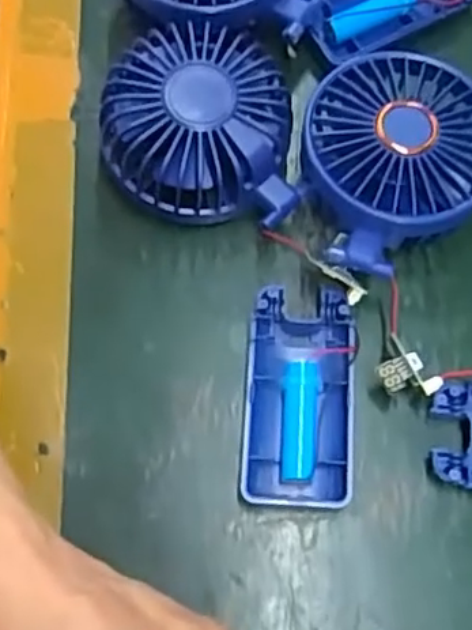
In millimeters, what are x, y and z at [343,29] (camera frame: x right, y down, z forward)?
(55, -146, 412)

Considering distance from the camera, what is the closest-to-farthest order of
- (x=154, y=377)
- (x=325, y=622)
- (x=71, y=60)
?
1. (x=325, y=622)
2. (x=154, y=377)
3. (x=71, y=60)

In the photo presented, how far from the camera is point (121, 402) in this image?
1.147 feet

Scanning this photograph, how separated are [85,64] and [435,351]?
22.6 cm

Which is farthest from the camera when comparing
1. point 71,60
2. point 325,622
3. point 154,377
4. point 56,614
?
point 71,60

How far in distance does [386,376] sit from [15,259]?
0.573 ft

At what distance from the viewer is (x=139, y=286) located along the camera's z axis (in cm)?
37.1

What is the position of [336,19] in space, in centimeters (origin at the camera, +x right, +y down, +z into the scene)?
(5.1, -15.0, 41.0)

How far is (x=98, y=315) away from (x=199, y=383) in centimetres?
5.7

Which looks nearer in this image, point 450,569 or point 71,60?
point 450,569

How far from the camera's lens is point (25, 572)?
231 mm

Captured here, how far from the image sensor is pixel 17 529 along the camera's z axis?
0.775 ft

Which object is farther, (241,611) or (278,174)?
(278,174)

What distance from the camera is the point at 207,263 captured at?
1.233 feet

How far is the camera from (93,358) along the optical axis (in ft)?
1.17

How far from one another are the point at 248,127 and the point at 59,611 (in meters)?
0.21

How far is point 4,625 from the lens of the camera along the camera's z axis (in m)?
0.23

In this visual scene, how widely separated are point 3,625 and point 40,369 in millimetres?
139

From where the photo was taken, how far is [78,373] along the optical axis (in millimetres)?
356

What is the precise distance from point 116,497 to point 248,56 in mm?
203

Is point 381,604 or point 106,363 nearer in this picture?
point 381,604

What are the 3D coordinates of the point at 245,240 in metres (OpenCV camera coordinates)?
(0.005, -0.035, 0.379)

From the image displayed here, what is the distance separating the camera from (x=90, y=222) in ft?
1.24
